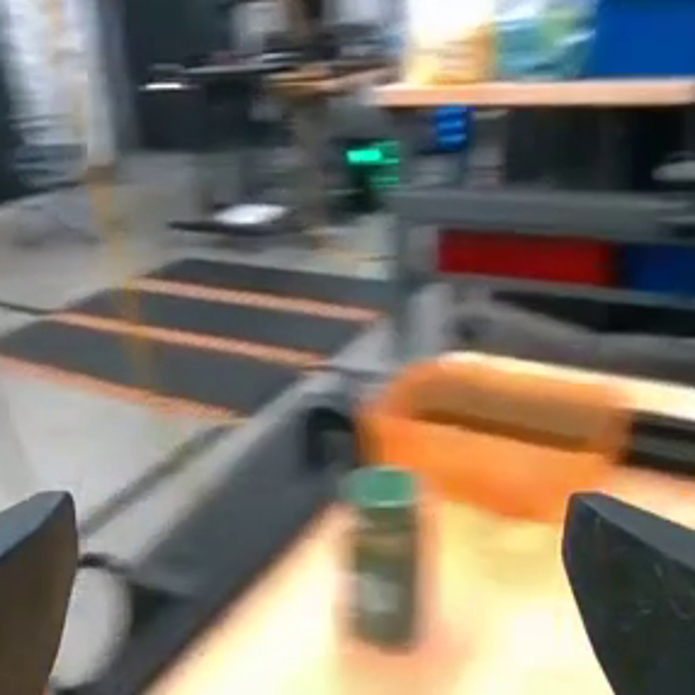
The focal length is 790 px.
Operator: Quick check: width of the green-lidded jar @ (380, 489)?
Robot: I'd estimate 4.0 centimeters.
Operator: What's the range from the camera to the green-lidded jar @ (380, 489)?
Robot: 46.2 centimeters or so.
